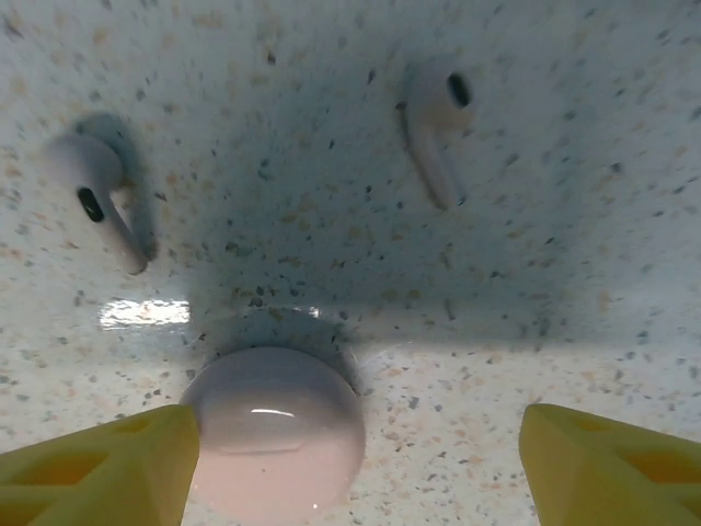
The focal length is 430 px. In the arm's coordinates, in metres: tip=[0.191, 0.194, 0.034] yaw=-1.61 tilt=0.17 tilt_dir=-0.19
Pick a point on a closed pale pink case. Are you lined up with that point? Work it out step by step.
Closed pale pink case: pixel (275, 439)
Where the gripper would land: (356, 383)
Error right in the image ≈ -0.020 m
Error up in the image ≈ -0.008 m
Image right, in the arm's axes = (cos(yaw), sin(yaw)) = (cos(-1.61), sin(-1.61)) = (-0.039, -0.999)
Image up, in the arm's axes = (-sin(yaw), cos(yaw)) = (0.999, -0.039)
Move = error right × image right + error up × image up = -0.020 × (-0.039, -0.999) + (-0.008) × (0.999, -0.039) = (-0.007, 0.020) m
Target = tip + move = (0.191, 0.194) + (-0.007, 0.020) = (0.184, 0.214) m
Length of the move = √((-0.007)² + 0.020²) = 0.021 m
Lined up (within 0.02 m)? 0.021 ≥ 0.02, so no
